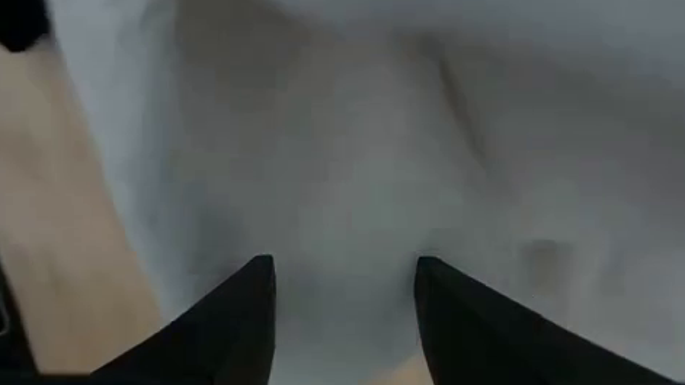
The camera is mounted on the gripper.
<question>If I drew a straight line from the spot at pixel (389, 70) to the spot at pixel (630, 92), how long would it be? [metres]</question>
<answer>approx. 0.086m</answer>
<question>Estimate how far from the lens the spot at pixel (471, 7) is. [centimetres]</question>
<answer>approx. 19.1cm</answer>
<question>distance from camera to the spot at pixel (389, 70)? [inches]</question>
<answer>approx. 7.7in</answer>
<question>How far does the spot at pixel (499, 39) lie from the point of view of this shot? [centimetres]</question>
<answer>approx. 19.0cm</answer>
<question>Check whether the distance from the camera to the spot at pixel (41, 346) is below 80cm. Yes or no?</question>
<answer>yes</answer>
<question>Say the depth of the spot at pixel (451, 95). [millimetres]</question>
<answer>approx. 194mm</answer>
